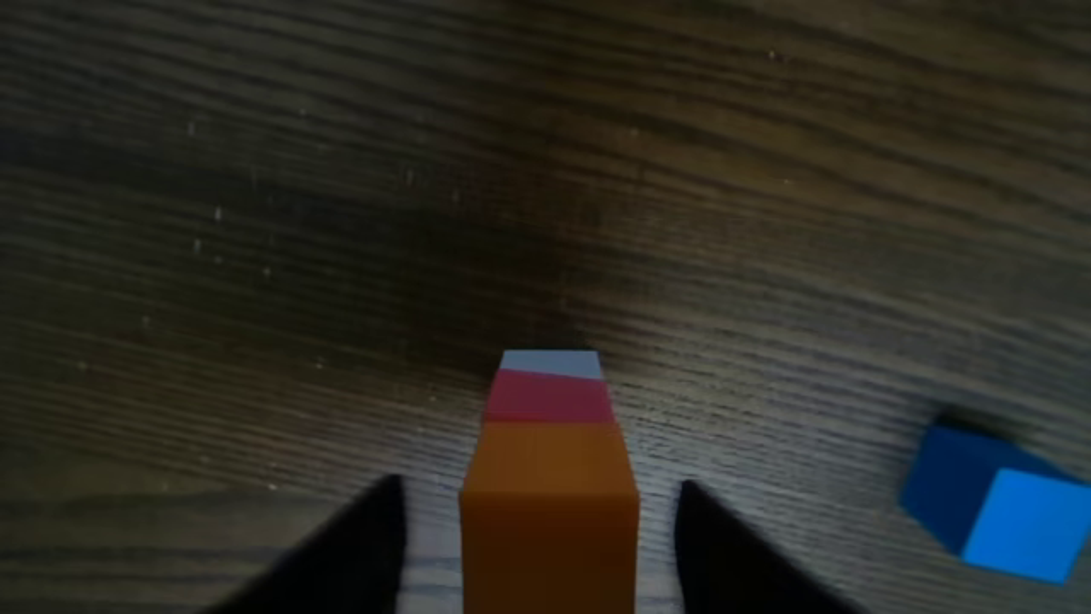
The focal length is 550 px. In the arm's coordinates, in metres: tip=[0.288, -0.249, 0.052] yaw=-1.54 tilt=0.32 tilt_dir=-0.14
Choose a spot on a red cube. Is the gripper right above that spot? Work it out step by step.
Red cube: at (549, 401)
Going straight down, the gripper lands at: (534, 512)
Error right in the picture ≈ 0.002 m
Error up in the picture ≈ 0.014 m
Picture right, in the arm's axes = (cos(yaw), sin(yaw)) = (cos(-1.54), sin(-1.54)) = (0.031, -1.000)
Picture up, in the arm's axes = (-sin(yaw), cos(yaw)) = (1.000, 0.031)
Move = error right × picture right + error up × picture up = 0.002 × (0.031, -1.000) + 0.014 × (1.000, 0.031) = (0.014, -0.002) m
Target = tip + move = (0.288, -0.249) + (0.014, -0.002) = (0.302, -0.251) m
Distance to move = √(0.014² + (-0.002)²) = 0.014 m
Lined up (within 0.02 m)? 0.014 < 0.02, so yes
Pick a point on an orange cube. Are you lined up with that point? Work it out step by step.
Orange cube: at (549, 514)
Going straight down, the gripper lands at: (534, 512)
Error right in the picture ≈ 0.002 m
Error up in the picture ≈ 0.009 m
Picture right, in the arm's axes = (cos(yaw), sin(yaw)) = (cos(-1.54), sin(-1.54)) = (0.031, -1.000)
Picture up, in the arm's axes = (-sin(yaw), cos(yaw)) = (1.000, 0.031)
Move = error right × picture right + error up × picture up = 0.002 × (0.031, -1.000) + 0.009 × (1.000, 0.031) = (0.009, -0.002) m
Target = tip + move = (0.288, -0.249) + (0.009, -0.002) = (0.297, -0.251) m
Distance to move = √(0.009² + (-0.002)²) = 0.009 m
Lined up (within 0.02 m)? 0.009 < 0.02, so yes
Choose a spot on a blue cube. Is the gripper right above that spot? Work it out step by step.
Blue cube: at (998, 502)
Going straight down, the gripper lands at: (534, 512)
Error right in the picture ≈ 0.112 m
Error up in the picture ≈ -0.016 m
Picture right, in the arm's axes = (cos(yaw), sin(yaw)) = (cos(-1.54), sin(-1.54)) = (0.031, -1.000)
Picture up, in the arm's axes = (-sin(yaw), cos(yaw)) = (1.000, 0.031)
Move = error right × picture right + error up × picture up = 0.112 × (0.031, -1.000) + (-0.016) × (1.000, 0.031) = (-0.013, -0.112) m
Target = tip + move = (0.288, -0.249) + (-0.013, -0.112) = (0.275, -0.361) m
Distance to move = √((-0.013)² + (-0.112)²) = 0.113 m
Lined up (within 0.02 m)? 0.113 ≥ 0.02, so no
